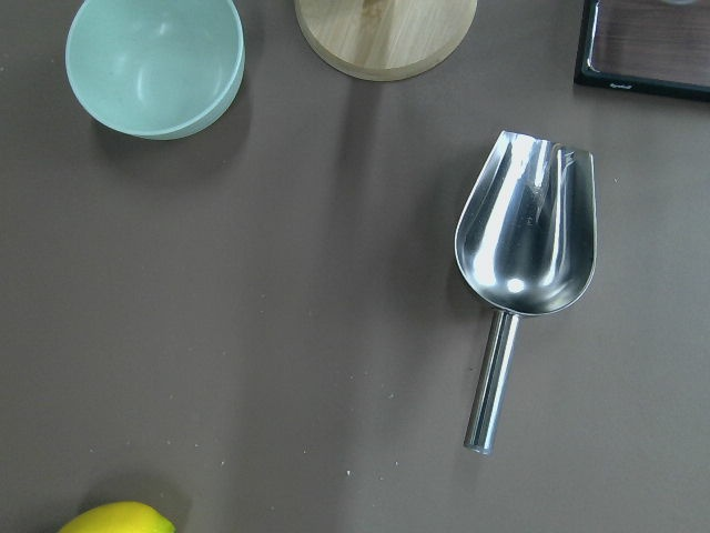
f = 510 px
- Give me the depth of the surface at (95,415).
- 16.0 inches
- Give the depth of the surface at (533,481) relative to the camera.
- 14.9 inches
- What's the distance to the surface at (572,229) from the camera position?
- 14.6 inches
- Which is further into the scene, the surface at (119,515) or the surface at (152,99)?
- The surface at (152,99)
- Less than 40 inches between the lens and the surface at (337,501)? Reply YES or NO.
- YES
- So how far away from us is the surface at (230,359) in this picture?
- 15.9 inches
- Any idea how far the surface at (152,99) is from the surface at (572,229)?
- 13.7 inches
